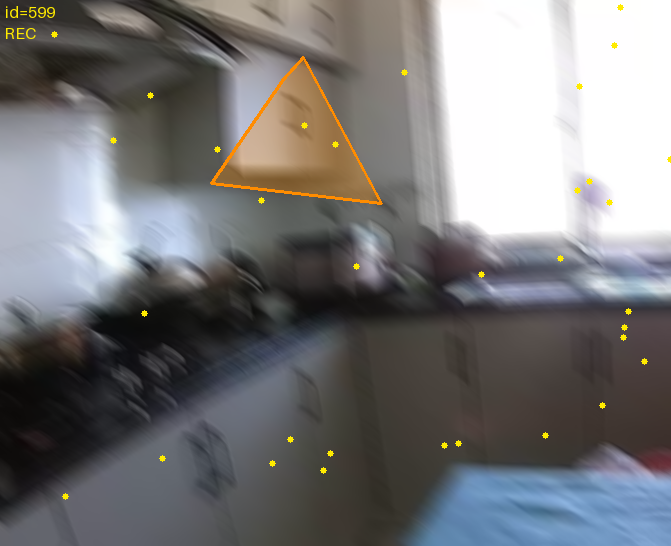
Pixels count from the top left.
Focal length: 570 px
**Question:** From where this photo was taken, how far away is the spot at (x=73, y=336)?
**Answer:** 109.0 cm

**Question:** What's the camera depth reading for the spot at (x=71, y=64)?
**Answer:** 118.8 cm

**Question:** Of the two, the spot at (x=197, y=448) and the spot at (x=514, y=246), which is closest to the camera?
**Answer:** the spot at (x=197, y=448)

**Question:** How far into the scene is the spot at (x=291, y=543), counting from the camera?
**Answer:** 136.3 cm

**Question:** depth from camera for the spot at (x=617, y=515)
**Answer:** 50.9 cm

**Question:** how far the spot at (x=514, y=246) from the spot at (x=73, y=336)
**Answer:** 164.9 cm

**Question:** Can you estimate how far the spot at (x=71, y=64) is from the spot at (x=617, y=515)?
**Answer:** 139.3 cm

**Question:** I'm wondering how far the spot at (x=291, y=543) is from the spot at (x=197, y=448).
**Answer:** 44.8 cm

